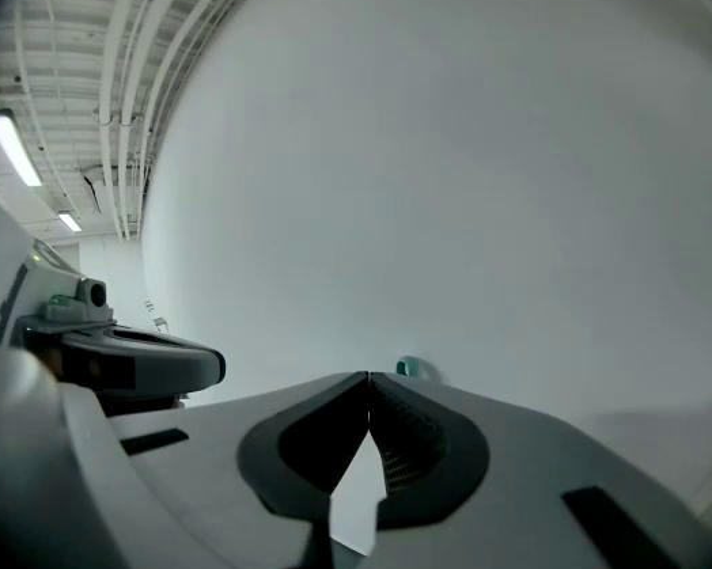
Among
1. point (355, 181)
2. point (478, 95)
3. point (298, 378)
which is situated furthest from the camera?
point (298, 378)

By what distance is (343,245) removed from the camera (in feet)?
0.746

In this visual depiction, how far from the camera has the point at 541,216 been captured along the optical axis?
0.378 ft

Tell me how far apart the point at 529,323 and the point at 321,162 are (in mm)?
277

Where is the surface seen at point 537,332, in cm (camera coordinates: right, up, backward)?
(14.7, -4.3, -13.2)

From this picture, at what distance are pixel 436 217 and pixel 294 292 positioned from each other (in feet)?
0.706

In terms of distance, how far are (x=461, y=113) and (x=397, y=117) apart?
0.208 feet

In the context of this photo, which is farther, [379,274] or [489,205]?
[379,274]

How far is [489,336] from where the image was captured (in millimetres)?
156

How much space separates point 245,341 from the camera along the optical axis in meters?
0.420

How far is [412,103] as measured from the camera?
0.150m

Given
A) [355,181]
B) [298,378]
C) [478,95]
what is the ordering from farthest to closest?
1. [298,378]
2. [355,181]
3. [478,95]

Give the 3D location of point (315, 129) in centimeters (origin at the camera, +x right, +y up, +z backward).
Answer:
(-5.6, 19.8, -22.1)

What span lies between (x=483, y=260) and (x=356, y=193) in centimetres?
14.2

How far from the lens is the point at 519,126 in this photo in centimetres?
10.6

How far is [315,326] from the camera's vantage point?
27.7 cm

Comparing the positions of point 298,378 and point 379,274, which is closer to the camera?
point 379,274

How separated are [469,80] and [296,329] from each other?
363mm

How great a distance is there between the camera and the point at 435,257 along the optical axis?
0.563 ft

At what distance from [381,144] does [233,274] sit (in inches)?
14.94

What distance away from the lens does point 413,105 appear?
150 millimetres

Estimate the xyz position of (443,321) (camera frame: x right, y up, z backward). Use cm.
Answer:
(8.0, -3.5, -17.8)
